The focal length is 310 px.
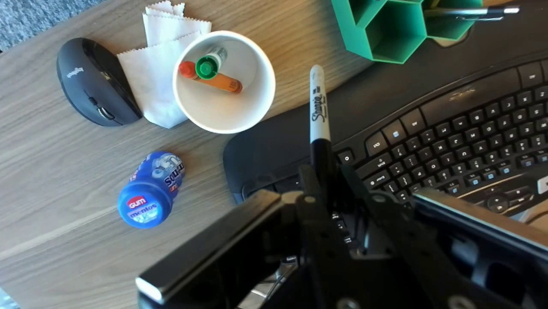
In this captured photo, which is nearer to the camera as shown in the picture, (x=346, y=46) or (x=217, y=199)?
(x=346, y=46)

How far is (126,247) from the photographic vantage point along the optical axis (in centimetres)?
47.9

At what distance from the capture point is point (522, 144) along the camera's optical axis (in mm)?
381

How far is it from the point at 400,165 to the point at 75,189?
43.3 cm

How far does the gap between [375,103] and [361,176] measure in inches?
3.56

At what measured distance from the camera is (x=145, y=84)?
37.3 centimetres

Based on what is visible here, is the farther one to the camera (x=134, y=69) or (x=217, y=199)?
(x=217, y=199)

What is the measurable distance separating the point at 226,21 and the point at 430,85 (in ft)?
0.81

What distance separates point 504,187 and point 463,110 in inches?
4.89

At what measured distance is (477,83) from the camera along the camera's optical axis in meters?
0.36

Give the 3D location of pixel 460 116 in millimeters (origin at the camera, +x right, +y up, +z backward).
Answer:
(222, 45, -373)

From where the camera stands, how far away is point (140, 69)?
366 mm

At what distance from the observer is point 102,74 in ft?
1.11

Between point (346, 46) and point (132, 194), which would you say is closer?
point (132, 194)

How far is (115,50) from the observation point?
362 mm

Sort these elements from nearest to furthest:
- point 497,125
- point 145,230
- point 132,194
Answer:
point 132,194, point 497,125, point 145,230

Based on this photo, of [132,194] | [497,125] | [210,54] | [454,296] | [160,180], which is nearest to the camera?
[454,296]

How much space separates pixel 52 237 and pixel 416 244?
20.93 inches

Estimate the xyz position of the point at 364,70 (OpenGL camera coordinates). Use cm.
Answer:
(11.2, 10.3, -38.4)

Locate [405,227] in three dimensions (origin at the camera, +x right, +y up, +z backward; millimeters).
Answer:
(43, -24, -101)

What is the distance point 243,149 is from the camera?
1.300 ft

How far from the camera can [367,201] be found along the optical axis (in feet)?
0.42

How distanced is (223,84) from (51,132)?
0.794ft
